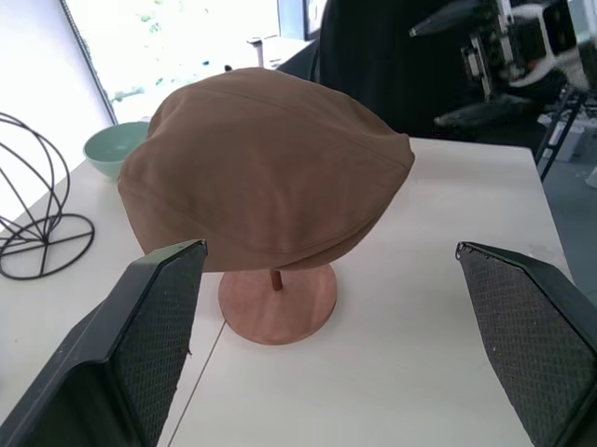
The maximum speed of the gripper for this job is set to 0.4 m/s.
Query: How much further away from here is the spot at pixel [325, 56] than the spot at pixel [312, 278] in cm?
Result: 40.1 cm
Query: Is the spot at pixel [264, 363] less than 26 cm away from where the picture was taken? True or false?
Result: false
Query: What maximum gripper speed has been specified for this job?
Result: The maximum gripper speed specified is 0.4 m/s.
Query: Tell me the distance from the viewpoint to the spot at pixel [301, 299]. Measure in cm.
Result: 41.4 cm
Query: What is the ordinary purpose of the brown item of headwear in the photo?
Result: It is normally worn on the head as a covering or a fashion accessory.
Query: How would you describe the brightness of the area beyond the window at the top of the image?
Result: Very bright and overexposed
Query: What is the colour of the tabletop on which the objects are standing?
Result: White or off-white
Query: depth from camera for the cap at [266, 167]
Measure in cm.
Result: 24.3 cm
